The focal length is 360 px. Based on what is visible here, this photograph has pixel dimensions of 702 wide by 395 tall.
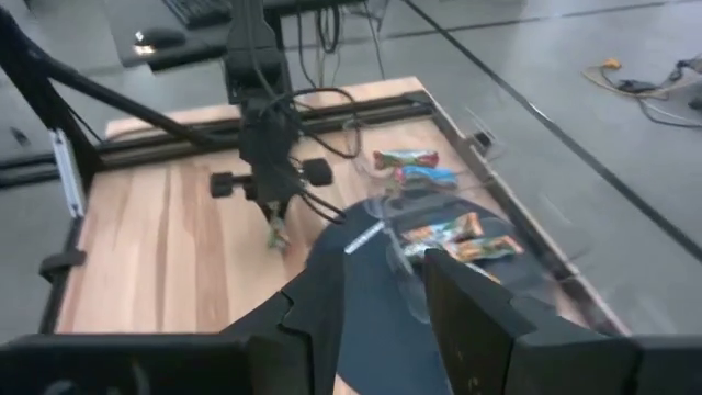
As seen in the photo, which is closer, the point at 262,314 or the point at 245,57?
the point at 262,314

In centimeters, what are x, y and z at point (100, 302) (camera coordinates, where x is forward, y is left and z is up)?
(51.8, 36.9, -15.0)

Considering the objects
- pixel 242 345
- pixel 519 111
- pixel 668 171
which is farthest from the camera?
pixel 519 111

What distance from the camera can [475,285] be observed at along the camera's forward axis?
0.078 meters

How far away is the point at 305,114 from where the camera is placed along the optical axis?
81.9cm

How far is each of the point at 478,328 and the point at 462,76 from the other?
295.9cm

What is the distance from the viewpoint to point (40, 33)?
3.087m

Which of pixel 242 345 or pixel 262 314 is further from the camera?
pixel 262 314

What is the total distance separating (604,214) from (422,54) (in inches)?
74.60

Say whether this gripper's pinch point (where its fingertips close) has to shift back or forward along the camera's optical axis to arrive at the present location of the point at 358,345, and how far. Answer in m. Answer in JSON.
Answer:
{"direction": "forward", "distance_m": 0.372}

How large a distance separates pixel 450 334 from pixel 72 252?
0.675m

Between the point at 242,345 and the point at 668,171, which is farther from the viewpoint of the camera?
the point at 668,171

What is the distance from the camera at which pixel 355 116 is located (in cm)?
82.0

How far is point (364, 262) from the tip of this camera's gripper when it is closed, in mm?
467

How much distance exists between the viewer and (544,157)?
207.2 cm

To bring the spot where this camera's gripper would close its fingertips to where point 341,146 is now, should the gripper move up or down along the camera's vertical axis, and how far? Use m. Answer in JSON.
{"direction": "up", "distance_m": 0.135}

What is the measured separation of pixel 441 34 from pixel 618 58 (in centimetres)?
146.5

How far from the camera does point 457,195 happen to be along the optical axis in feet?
2.206

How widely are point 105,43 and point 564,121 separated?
3.635 meters

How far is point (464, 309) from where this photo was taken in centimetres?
7.6

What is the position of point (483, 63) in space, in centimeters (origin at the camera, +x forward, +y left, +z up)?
(288.4, -107.0, 111.6)

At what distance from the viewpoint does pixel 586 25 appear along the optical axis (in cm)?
340.6

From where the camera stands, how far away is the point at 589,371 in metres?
0.042

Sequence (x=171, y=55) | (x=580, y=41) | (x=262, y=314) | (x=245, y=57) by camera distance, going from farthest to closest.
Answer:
(x=580, y=41) > (x=171, y=55) > (x=245, y=57) > (x=262, y=314)

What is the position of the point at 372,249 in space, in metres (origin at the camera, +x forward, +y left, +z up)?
(0.587, -0.034, -0.081)

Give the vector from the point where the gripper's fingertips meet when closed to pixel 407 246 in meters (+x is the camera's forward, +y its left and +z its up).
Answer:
(0.445, -0.076, -0.053)

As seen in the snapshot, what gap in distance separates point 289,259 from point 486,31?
350.1cm
